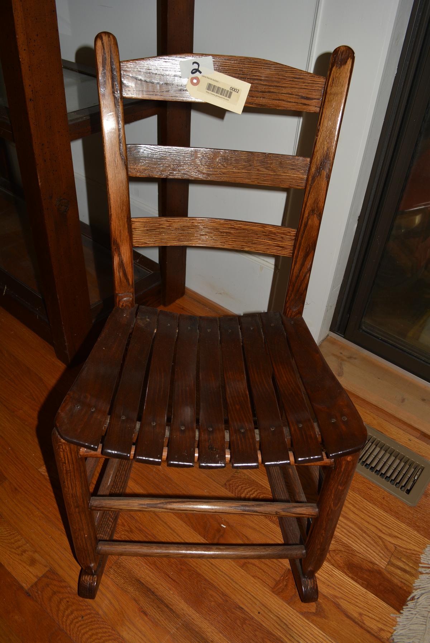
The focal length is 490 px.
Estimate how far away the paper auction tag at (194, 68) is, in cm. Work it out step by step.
Opposite edges: (180, 70), (213, 65)
Actual size ≈ 6.2 cm
Apparent size = √((213 − 180)² + (70 − 65)²) = 33 px
Depth = focal length × actual size / apparent size = 490 × 6.2 / 33 = 92.1 cm
